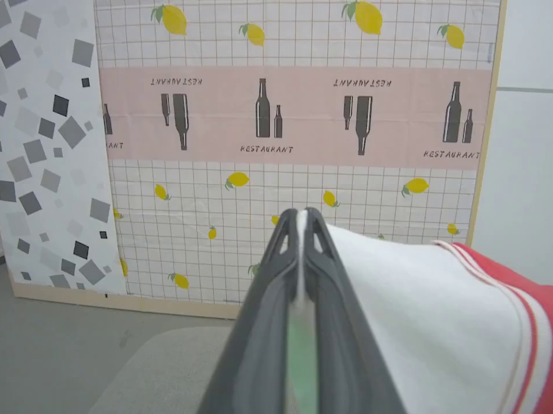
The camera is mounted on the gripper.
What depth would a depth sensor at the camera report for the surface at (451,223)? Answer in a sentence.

The distance between the lens and the surface at (451,223) is 90.9 centimeters.

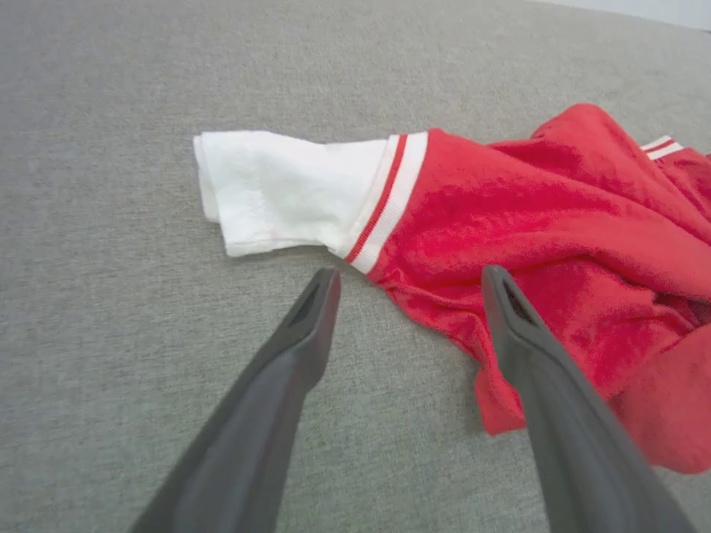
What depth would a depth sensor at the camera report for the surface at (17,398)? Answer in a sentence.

The distance between the lens and the surface at (17,398) is 13.3 centimeters.

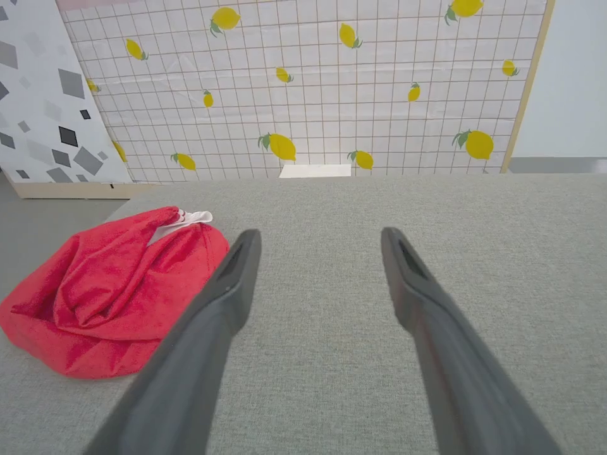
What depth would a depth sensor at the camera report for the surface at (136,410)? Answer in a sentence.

The distance between the lens and the surface at (136,410) is 5.4 centimeters.

